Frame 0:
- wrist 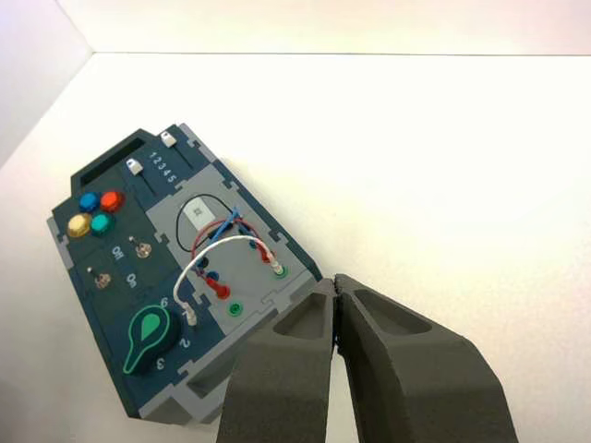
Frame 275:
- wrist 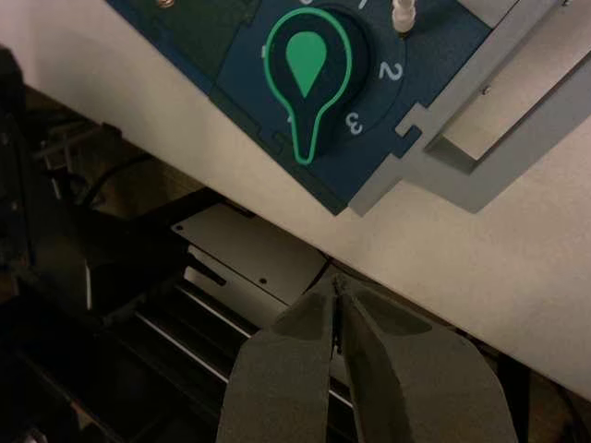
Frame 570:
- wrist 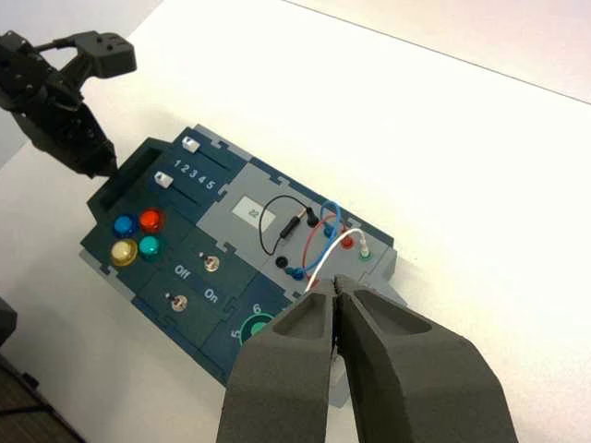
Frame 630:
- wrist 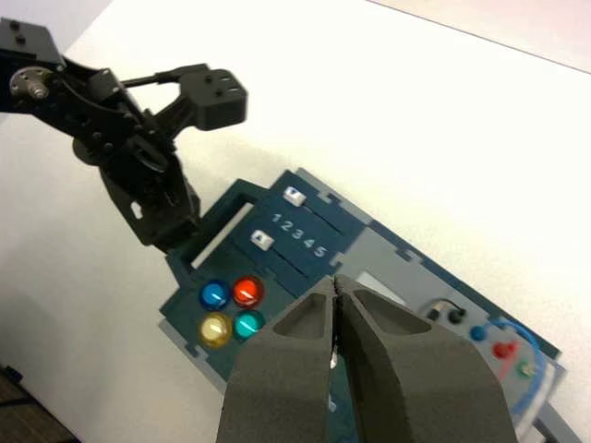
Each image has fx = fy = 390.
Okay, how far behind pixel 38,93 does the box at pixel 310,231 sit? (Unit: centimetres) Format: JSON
{"value_cm": 15.8}
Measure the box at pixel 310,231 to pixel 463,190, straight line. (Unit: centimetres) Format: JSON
{"value_cm": 21.4}
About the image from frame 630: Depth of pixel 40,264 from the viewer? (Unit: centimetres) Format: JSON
{"value_cm": 54.8}
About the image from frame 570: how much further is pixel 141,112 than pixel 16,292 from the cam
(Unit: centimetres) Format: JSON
{"value_cm": 9.3}
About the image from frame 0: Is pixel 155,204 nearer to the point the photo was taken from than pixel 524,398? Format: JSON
{"value": false}
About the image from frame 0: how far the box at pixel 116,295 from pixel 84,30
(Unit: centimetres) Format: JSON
{"value_cm": 70.7}
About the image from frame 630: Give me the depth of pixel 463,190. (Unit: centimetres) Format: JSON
{"value_cm": 47.3}
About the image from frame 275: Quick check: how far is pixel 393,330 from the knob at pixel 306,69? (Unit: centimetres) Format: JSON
{"value_cm": 11.7}
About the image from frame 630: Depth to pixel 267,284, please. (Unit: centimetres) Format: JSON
{"value_cm": 38.2}
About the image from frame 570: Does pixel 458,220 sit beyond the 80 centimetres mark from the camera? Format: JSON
{"value": false}
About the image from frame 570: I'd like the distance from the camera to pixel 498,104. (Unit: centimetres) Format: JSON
{"value_cm": 54.8}
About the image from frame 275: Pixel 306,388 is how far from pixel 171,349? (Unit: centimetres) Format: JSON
{"value_cm": 32.0}
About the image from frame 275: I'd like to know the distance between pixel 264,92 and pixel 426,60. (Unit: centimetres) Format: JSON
{"value_cm": 8.1}
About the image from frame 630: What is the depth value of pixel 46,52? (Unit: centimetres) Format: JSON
{"value_cm": 24.2}
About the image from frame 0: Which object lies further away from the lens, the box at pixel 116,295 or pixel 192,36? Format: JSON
{"value": "pixel 192,36"}
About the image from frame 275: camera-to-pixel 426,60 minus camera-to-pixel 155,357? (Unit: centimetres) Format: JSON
{"value_cm": -18.6}
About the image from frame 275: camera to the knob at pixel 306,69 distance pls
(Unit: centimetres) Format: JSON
{"value_cm": 16.3}
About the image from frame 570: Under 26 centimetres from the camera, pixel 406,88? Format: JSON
{"value": false}
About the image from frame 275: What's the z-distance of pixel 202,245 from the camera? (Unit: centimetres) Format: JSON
{"value_cm": 52.2}
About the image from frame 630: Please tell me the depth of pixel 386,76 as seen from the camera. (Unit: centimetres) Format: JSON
{"value_cm": 55.3}
